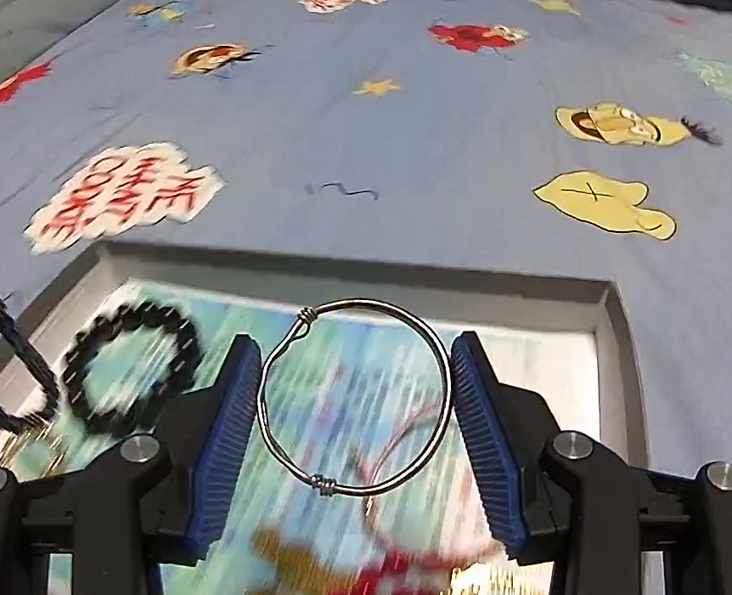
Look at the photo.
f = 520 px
Q: Camera-to-blue cartoon-print bedspread at 442,141 range in centimeters? Number only.
A: 40.0
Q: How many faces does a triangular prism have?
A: Five faces
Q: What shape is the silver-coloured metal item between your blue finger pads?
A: It is shaped like a round, open ring.
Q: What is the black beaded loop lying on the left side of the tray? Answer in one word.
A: Bracelet
Q: What distance separates the grey tray at 620,344 from the camera in centimeters? Number only.
A: 20.2
Q: Report the point-to-point distance between the blue cartoon-print bedspread at 442,141 and the grey tray at 620,344. I need it in centimeters. Number only.
A: 24.9
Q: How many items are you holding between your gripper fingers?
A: You are holding one item between your gripper fingers.
